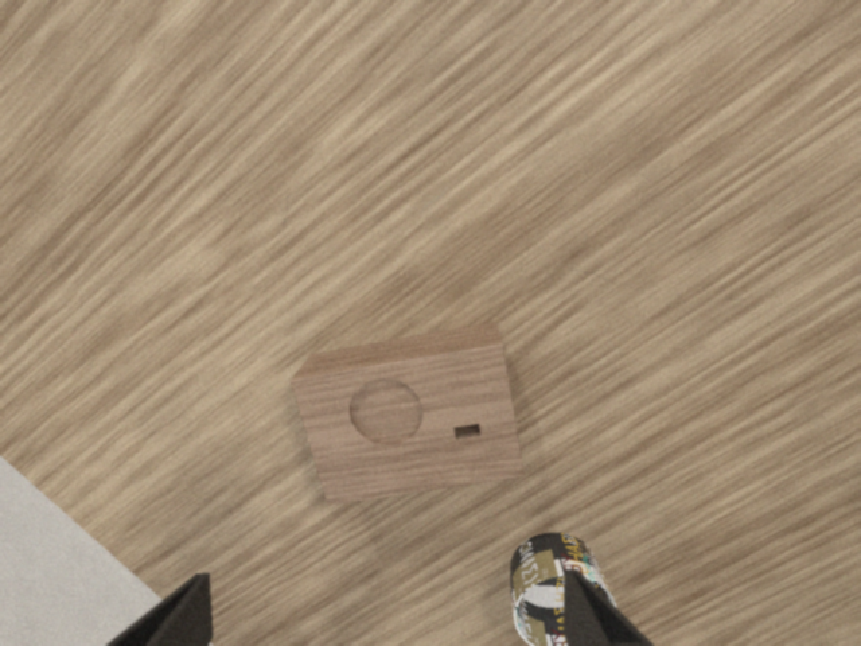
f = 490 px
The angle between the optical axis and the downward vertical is 17°.
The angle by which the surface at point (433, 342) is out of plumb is 0°.
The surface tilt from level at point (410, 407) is 0°.
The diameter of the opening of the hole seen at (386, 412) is 3 cm.
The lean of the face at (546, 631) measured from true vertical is 1°.
